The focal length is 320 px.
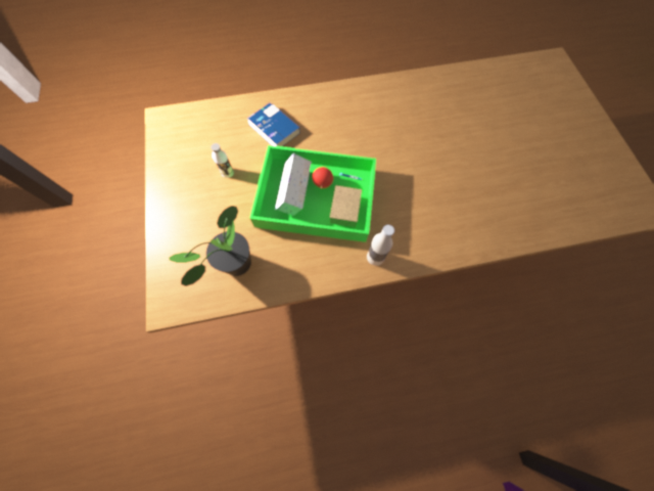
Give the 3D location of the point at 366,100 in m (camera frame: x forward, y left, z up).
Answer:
(1.353, -0.167, 0.613)

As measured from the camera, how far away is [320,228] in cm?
106.5

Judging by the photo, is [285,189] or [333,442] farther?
[333,442]

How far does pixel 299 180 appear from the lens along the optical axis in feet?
3.654

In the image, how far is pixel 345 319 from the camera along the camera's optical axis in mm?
1633

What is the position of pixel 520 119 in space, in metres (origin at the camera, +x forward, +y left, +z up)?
(1.325, -0.804, 0.524)

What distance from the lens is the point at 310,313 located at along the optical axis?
1.642 metres

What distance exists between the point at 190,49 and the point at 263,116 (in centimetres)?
156.6

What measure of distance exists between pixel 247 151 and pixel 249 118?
0.460ft

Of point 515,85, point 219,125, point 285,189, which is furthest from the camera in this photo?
point 515,85

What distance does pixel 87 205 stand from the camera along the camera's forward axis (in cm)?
185.4

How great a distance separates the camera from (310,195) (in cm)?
118.1

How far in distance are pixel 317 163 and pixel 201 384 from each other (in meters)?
1.160

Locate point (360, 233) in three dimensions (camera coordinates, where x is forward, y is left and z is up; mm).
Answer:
(1059, -110, 39)

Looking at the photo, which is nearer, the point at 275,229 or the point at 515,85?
the point at 275,229

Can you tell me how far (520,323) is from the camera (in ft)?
5.362

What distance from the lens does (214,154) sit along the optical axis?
1097mm

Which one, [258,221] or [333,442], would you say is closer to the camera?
[258,221]

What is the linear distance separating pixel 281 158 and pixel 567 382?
1.691m

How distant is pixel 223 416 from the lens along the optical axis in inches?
57.80

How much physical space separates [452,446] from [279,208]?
4.280ft

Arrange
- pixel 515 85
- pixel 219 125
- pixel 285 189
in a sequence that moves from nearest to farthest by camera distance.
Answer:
pixel 285 189 → pixel 219 125 → pixel 515 85

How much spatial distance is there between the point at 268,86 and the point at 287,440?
6.971ft
